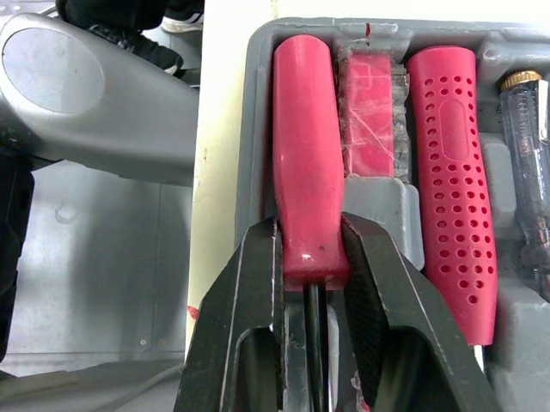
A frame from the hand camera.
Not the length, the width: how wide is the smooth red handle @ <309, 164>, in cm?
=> 2.0
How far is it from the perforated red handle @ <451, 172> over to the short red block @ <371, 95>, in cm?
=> 3.6
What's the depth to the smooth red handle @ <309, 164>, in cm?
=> 9.3
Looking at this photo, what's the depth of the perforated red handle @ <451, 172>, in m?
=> 0.106
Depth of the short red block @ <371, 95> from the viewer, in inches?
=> 4.5
